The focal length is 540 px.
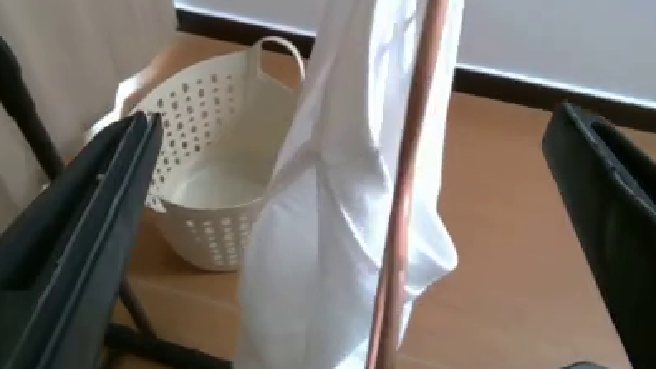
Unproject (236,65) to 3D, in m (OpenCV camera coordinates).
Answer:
(-0.199, -0.262, 1.152)

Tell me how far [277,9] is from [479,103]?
0.62 m

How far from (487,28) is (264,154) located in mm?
648

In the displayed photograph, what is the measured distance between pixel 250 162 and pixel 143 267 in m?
0.34

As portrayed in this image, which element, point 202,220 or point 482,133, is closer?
point 202,220

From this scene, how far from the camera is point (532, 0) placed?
125.3 centimetres

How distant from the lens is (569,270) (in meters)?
1.20

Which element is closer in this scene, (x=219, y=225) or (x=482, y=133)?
(x=219, y=225)

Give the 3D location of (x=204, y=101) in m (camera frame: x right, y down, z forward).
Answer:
(-0.275, -0.187, 1.184)

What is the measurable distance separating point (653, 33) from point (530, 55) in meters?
0.27

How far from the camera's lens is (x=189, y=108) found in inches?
46.25

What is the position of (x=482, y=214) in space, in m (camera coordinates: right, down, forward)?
(0.368, 0.068, 1.286)

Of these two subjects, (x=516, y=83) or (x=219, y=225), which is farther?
(x=516, y=83)

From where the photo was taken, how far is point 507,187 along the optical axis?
1.33m

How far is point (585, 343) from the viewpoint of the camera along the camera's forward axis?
1.10 meters

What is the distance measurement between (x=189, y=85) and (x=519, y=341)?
864 millimetres

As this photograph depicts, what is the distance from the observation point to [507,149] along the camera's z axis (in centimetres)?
140.5

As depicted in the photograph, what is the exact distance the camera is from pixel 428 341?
110.3 centimetres

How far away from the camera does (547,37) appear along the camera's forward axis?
132.0 centimetres

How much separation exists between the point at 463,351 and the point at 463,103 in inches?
27.77

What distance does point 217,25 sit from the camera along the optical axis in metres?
1.51
